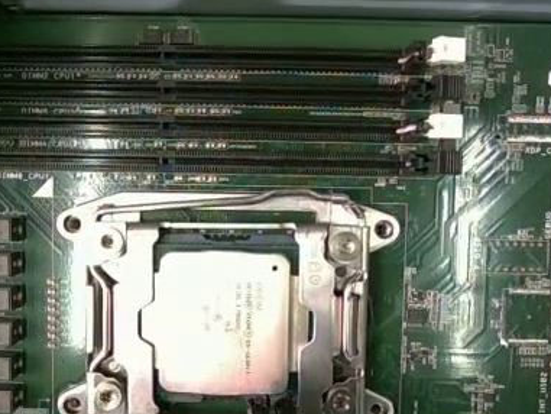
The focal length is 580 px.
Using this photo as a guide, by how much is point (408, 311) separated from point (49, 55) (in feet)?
0.435

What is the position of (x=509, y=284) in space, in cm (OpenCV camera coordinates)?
(7.1, 2.4, 17.7)

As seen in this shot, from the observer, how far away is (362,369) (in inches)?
6.69

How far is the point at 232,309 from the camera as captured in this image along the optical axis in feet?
0.541

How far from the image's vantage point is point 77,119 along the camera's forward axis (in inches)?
6.65

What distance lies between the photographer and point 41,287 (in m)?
0.171

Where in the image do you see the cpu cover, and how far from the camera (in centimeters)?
(330, 307), 16.7 centimeters

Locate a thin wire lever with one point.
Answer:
[246,200]

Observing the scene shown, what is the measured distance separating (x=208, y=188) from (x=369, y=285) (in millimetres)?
57

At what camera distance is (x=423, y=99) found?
16.4 centimetres

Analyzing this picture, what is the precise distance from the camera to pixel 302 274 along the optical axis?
0.544ft

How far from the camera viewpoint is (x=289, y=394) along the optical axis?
168 mm

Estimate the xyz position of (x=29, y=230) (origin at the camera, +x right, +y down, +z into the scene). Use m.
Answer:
(-0.075, 0.007, 0.171)

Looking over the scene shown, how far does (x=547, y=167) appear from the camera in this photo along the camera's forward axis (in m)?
0.177

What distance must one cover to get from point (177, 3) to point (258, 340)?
10.1 cm

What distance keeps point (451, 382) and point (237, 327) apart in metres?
0.069
